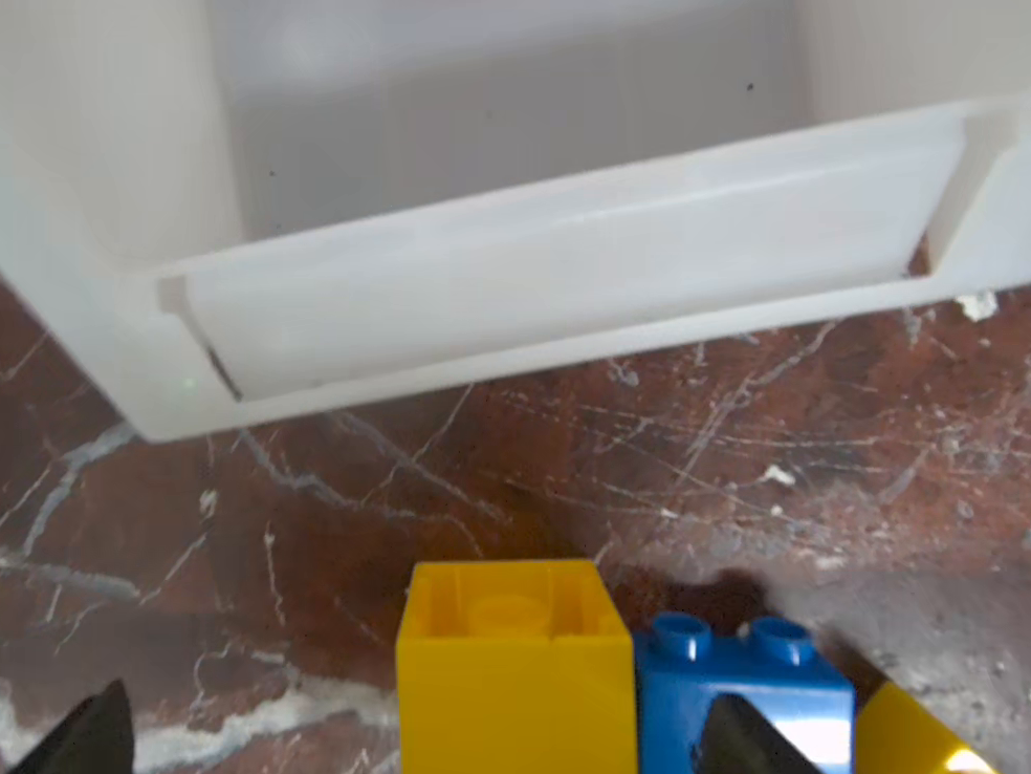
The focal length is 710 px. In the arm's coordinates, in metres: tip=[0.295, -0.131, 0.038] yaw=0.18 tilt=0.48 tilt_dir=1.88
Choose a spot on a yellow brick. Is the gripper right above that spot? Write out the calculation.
Yellow brick: at (516, 752)
Spot straight below the gripper: (412, 727)
Error right in the image ≈ 0.015 m
Error up in the image ≈ -0.003 m
Image right, in the arm's axes = (cos(yaw), sin(yaw)) = (cos(0.18), sin(0.18)) = (0.984, 0.179)
Image up, in the arm's axes = (-sin(yaw), cos(yaw)) = (-0.179, 0.984)
Move = error right * image right + error up * image up = 0.015 * (0.984, 0.179) + (-0.003) * (-0.179, 0.984) = (0.015, 0.000) m
Target = tip + move = (0.295, -0.131) + (0.015, 0.000) = (0.310, -0.131) m
Length of the move = sqrt(0.015^2 + 0.000^2) = 0.015 m
Lined up (within 0.02 m)? 0.015 < 0.02, so yes
